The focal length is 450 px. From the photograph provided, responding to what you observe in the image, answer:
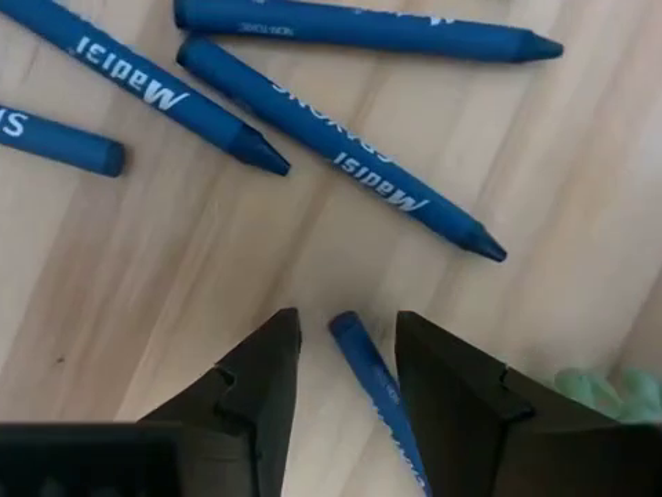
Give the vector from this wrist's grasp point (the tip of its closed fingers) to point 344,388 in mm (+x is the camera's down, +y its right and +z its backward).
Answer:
(16, -2, -3)

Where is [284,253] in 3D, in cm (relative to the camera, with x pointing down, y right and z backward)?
(0.1, -1.1, -10.5)

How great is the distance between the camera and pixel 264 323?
96mm

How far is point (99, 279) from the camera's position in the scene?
0.098 metres

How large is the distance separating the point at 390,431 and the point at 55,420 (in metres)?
0.081

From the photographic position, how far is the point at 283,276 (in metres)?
0.105

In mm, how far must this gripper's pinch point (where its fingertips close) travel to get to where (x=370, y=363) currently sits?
10

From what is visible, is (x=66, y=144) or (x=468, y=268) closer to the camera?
(x=66, y=144)

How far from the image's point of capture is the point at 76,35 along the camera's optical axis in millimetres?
84

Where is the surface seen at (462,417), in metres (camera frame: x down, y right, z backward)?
(0.027, 0.021, -0.073)

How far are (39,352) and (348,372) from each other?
0.072m

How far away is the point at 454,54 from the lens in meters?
0.101

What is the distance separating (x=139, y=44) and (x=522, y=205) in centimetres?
9.6

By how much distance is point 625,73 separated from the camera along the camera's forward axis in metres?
0.113

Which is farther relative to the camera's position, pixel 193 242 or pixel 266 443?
pixel 193 242

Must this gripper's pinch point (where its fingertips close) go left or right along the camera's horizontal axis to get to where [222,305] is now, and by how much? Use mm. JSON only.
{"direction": "left", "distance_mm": 30}

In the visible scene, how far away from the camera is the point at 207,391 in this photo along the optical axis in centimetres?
6.5

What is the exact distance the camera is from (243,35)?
9.4 centimetres

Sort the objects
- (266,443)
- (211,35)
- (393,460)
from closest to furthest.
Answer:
(266,443), (211,35), (393,460)

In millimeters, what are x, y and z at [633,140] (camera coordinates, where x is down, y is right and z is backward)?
(-27, 76, -116)

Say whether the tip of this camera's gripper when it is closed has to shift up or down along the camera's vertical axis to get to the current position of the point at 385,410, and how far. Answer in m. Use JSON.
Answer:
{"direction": "down", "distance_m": 0.021}

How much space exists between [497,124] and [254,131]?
5.8 cm

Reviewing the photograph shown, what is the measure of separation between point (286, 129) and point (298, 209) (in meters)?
0.018

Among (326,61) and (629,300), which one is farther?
(629,300)

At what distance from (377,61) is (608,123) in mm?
61

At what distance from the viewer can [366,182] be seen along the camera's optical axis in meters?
0.102

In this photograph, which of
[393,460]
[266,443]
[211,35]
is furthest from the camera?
[393,460]
